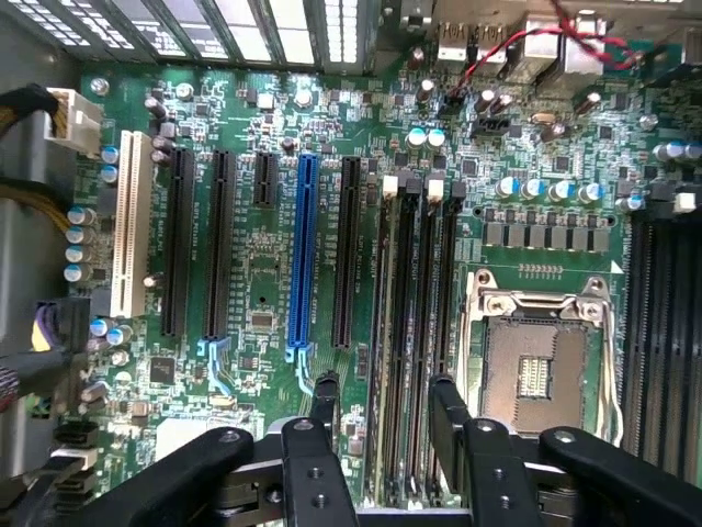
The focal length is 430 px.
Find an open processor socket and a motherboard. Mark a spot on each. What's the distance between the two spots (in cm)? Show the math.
Open processor socket: pixel (538, 369), depth ≈ 21.0 cm
Motherboard: pixel (258, 298), depth ≈ 21.1 cm
Difference across the image ≈ 14.1 cm
Depth difference = 21.1 - 21.0 = 0.1 cm
Distance = √(difference across the image² + depth difference²) = √(14.1² + 0.1²) = 14.1 cm
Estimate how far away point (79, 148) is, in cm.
20.0
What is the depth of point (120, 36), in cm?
18.7
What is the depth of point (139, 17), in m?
0.171
